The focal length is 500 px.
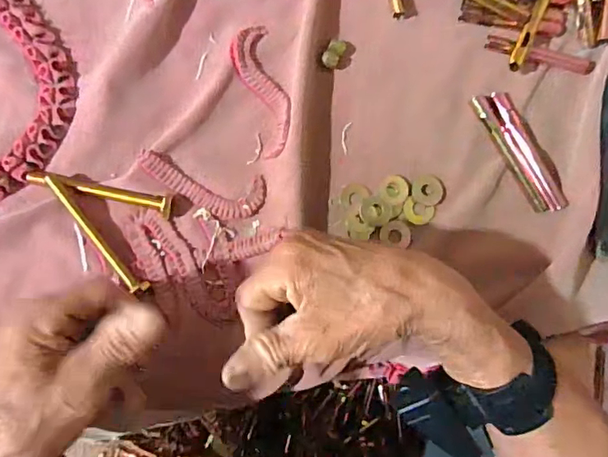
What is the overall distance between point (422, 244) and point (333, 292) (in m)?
0.136

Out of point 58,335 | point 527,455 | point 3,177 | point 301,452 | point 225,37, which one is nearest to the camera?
point 58,335

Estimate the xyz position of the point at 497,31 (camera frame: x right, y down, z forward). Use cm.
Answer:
(16.1, -16.4, 41.7)

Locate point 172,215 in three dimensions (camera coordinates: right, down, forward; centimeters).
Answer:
(-9.7, -0.9, 37.1)

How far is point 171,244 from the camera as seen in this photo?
370 millimetres

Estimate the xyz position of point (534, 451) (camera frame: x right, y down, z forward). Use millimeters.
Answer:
(146, 142, 318)

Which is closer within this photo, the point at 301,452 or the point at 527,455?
the point at 527,455

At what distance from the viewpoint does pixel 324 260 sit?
28.4cm

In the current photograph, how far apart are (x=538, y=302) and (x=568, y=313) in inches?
0.98

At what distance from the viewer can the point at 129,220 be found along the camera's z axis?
0.369 metres

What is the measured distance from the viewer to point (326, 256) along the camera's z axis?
11.25 inches

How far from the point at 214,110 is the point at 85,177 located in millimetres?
108

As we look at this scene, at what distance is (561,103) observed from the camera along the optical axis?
0.414 metres

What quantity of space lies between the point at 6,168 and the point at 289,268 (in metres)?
0.227

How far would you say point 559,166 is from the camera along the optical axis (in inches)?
15.80

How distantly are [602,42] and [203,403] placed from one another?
1.419 feet

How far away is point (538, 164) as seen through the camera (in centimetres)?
39.5

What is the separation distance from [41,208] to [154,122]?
0.102m

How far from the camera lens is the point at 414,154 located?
1.307 ft

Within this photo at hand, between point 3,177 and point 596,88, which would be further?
point 596,88

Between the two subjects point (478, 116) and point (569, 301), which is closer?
point (569, 301)

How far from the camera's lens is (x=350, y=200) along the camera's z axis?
390 mm

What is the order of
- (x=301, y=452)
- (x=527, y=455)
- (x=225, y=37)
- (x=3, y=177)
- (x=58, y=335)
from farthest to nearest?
(x=301, y=452) > (x=225, y=37) > (x=3, y=177) > (x=527, y=455) > (x=58, y=335)
